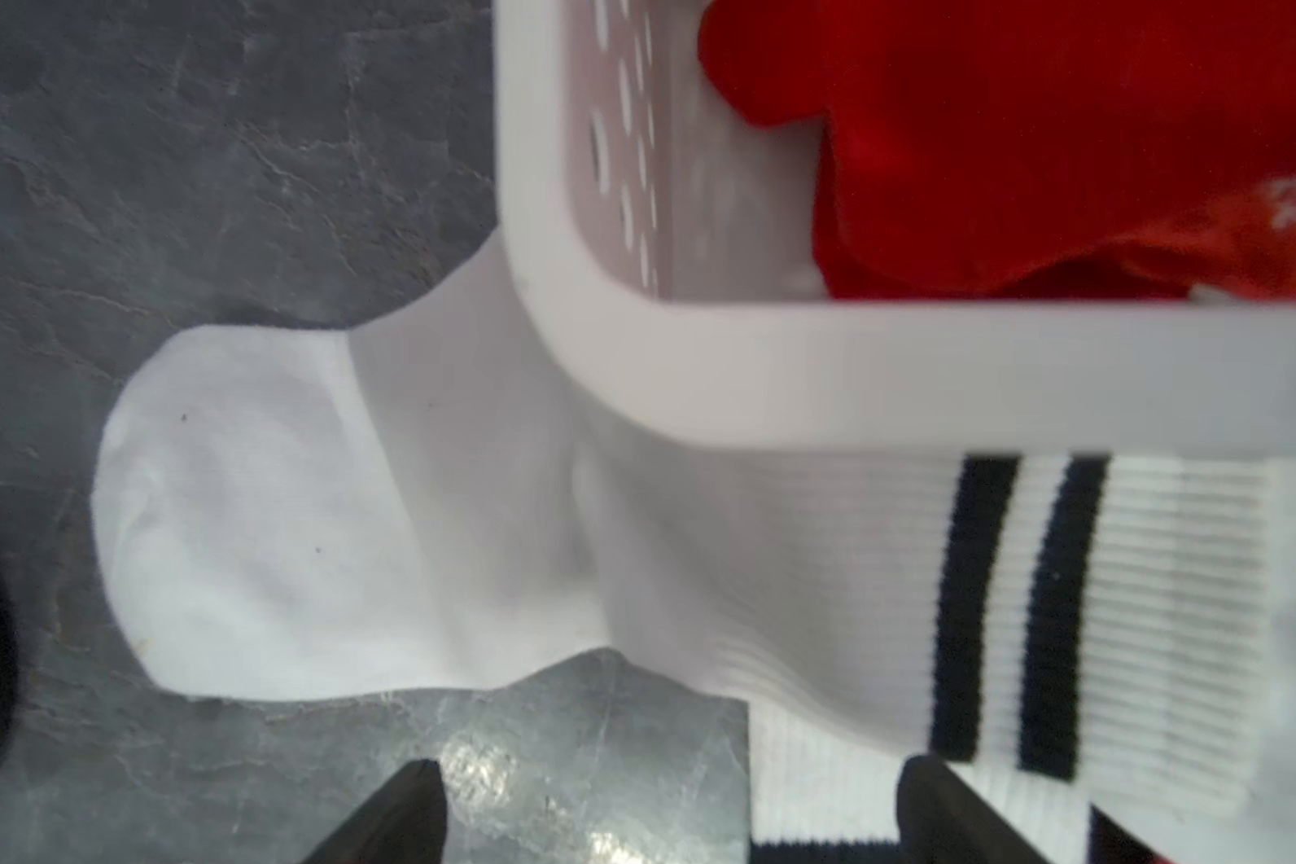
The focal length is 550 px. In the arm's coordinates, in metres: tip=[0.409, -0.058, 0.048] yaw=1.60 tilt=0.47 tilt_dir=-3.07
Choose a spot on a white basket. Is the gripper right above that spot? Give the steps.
White basket: at (1213, 391)
Going straight down, the gripper lands at: (661, 710)
Offset right in the picture: about 0.046 m
Offset up in the picture: about 0.057 m
Picture right, in the arm's axes = (cos(yaw), sin(yaw)) = (cos(1.60), sin(1.60)) = (-0.029, 1.000)
Picture up, in the arm's axes = (-sin(yaw), cos(yaw)) = (-1.000, -0.029)
Move = offset right * picture right + offset up * picture up = 0.046 * (-0.029, 1.000) + 0.057 * (-1.000, -0.029) = (-0.058, 0.044) m
New position = tip + move = (0.409, -0.058) + (-0.058, 0.044) = (0.351, -0.014) m
Distance to move = sqrt((-0.058)^2 + 0.044^2) = 0.073 m
Lined up (within 0.02 m)? 0.073 >= 0.02, so no
